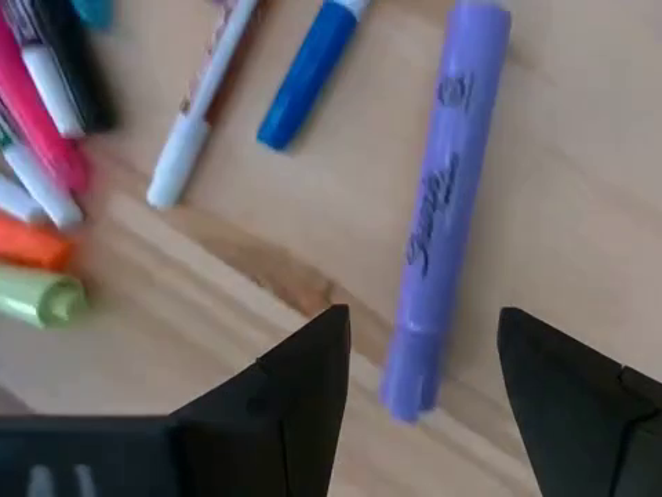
What is the remaining forward travel for the fingers to reach the purple marker (m)? Leave out the unit. 0.03
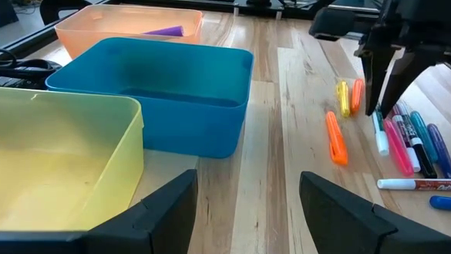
What is the remaining forward travel for the fingers to reach the yellow bin at x=52, y=154 (m)? Leave out the unit. 0.13
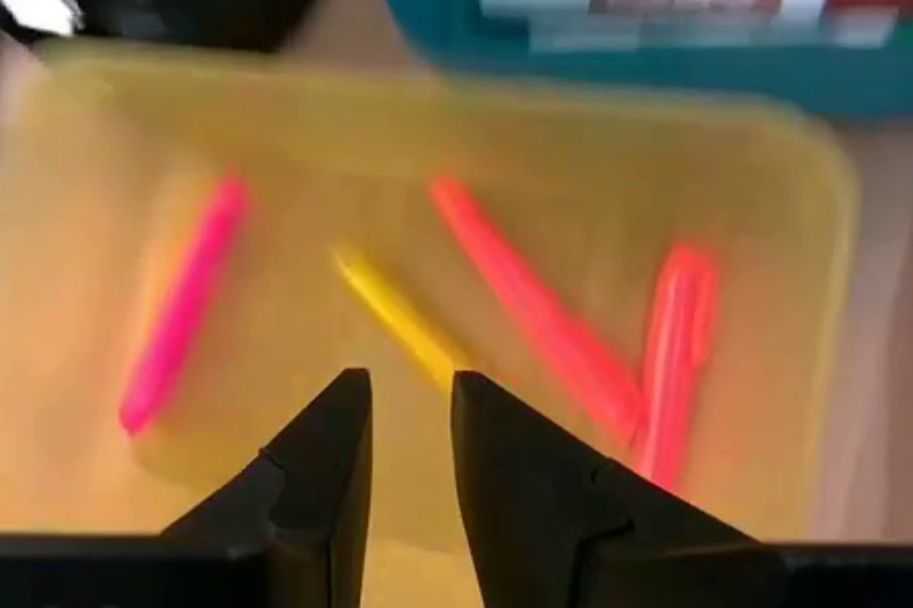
What is the remaining forward travel for the fingers to reach the yellow bin at x=418, y=285 (m)? Leave out the unit. 0.09
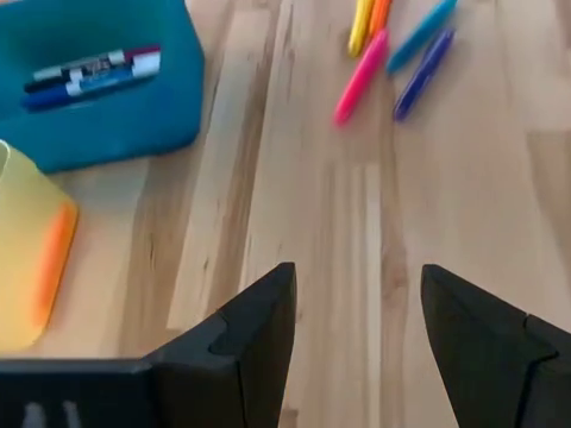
What is the remaining forward travel for the fingers to reach the orange marker (m)? Leave out the unit. 0.14
